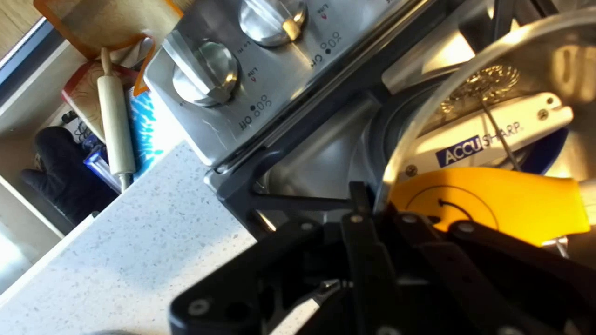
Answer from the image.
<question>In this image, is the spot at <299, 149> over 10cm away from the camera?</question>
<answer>Yes</answer>
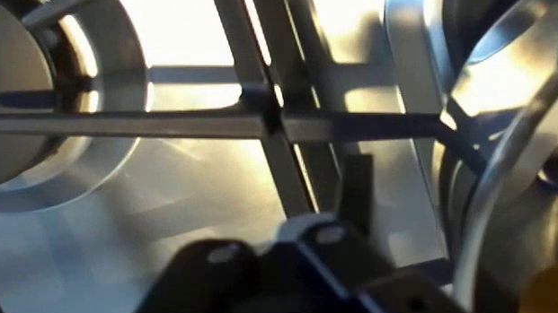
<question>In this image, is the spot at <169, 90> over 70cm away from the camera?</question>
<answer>No</answer>
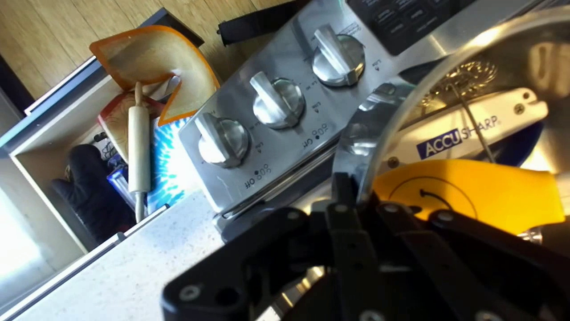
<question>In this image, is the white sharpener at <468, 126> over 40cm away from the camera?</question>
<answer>No</answer>
